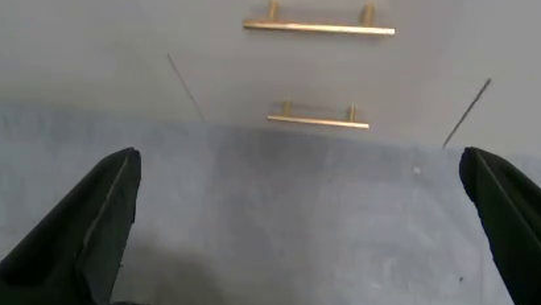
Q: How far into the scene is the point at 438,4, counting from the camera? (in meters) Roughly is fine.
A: About 0.43 m
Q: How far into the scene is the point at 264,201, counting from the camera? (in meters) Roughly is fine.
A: About 0.85 m
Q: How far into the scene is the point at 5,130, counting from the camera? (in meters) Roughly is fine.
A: About 0.98 m
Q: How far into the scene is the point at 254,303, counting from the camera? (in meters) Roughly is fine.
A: About 0.78 m
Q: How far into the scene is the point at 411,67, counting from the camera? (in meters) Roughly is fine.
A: About 0.53 m
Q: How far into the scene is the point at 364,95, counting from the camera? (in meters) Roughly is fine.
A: About 0.61 m
